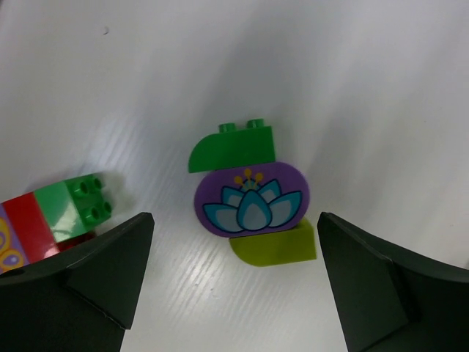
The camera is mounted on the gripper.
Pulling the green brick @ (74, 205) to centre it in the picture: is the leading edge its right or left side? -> Right
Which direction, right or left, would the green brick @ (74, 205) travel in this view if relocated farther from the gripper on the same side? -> Left
